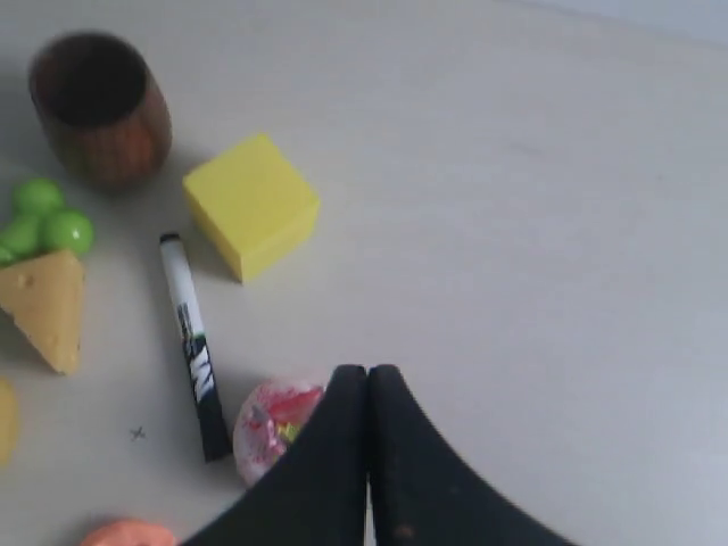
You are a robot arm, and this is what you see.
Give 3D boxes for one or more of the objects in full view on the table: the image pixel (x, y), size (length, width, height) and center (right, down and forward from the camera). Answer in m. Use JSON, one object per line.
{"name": "yellow object", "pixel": [249, 200], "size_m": [0.066, 0.064, 0.058], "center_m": [-0.071, -0.038, 0.361]}
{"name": "brown cup", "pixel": [100, 107], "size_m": [0.078, 0.067, 0.076], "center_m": [-0.160, -0.097, 0.352]}

